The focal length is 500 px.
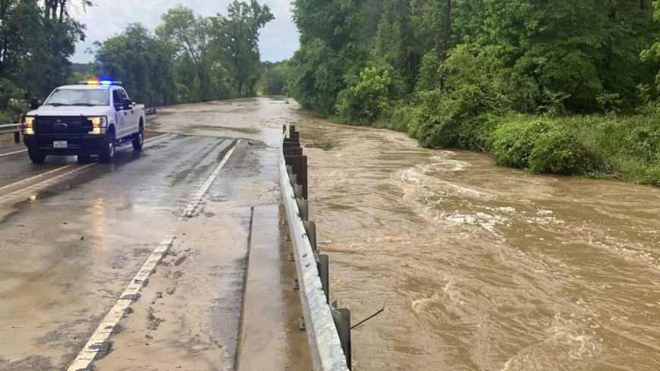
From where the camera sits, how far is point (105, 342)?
3.80 m

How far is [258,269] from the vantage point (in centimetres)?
526

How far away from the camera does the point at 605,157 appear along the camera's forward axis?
15.1 metres

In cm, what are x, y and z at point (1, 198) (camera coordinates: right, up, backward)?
(-562, -22, -863)

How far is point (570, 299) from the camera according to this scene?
5.82 meters

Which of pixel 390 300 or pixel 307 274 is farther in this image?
pixel 390 300

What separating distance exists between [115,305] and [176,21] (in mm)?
83145

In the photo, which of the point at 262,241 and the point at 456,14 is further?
the point at 456,14

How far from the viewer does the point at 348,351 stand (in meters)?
2.61

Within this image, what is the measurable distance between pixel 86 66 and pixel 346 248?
51929 mm

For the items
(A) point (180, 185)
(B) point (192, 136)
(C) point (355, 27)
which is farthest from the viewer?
(C) point (355, 27)

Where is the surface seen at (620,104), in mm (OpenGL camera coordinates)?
(15025, 4192, -26031)

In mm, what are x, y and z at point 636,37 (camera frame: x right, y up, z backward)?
(15848, 7640, -26031)

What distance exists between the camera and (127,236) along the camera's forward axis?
22.1 ft

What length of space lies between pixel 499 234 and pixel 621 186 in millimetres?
6908

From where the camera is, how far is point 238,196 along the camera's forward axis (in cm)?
970

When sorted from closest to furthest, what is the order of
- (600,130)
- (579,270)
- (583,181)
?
(579,270) → (583,181) → (600,130)

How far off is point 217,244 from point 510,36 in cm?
2407

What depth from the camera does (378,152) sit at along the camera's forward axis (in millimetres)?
19781

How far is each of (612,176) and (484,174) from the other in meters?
3.50

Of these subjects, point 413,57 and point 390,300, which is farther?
point 413,57

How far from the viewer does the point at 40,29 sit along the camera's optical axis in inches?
1215

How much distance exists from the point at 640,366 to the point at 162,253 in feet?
16.8
